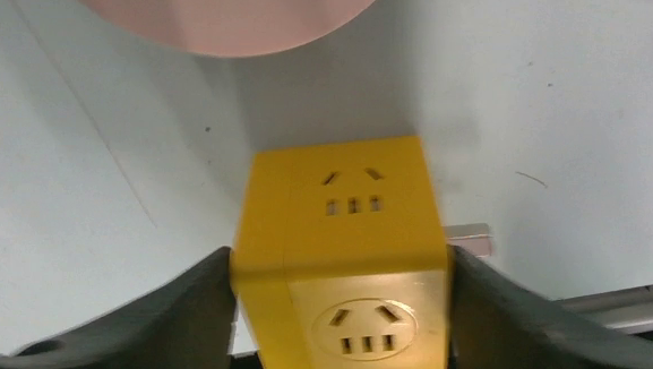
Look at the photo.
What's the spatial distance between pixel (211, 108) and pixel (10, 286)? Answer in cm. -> 13.9
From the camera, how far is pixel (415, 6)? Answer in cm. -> 14.4
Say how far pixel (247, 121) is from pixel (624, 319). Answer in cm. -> 20.6
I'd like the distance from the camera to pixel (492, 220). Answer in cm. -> 19.6
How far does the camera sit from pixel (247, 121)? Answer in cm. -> 16.9
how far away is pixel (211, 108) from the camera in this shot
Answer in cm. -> 16.6
